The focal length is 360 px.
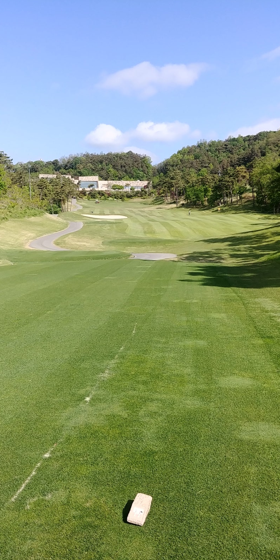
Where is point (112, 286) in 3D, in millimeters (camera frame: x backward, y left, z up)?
(-16000, 1218, -303)

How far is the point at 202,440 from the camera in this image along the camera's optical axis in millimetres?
4432

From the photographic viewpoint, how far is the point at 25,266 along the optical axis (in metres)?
24.9

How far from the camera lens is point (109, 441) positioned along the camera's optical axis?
4471mm

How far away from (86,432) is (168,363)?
105 inches

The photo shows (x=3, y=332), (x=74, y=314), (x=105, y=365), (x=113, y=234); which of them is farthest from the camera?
(x=113, y=234)

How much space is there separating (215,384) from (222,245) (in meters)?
33.6

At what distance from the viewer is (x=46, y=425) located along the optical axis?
4.83m

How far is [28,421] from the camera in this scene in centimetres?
497

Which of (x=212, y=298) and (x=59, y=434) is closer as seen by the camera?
(x=59, y=434)

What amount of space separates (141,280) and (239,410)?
12910mm

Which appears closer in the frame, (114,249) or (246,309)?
(246,309)

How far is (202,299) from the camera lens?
13313 mm

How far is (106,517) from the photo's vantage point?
3328mm

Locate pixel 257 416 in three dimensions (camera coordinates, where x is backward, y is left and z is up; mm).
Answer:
(-5021, -1623, -1882)

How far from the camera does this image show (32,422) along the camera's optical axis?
4.93 meters

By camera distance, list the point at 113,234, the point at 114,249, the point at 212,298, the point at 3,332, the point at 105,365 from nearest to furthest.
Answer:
the point at 105,365
the point at 3,332
the point at 212,298
the point at 114,249
the point at 113,234

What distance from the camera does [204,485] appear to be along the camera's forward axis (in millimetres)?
3684

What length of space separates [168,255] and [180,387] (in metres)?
28.5

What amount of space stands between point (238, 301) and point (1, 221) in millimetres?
43988

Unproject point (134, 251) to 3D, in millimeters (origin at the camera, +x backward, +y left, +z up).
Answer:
(-37841, 532, 2917)

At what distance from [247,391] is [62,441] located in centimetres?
294

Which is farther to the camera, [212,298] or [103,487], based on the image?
[212,298]
